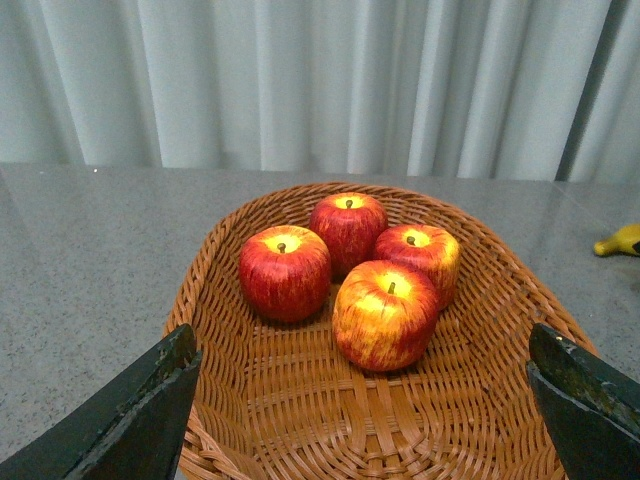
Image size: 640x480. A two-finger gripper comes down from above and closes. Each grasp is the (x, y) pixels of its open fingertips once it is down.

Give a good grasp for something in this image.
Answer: [[329, 300], [445, 334]]

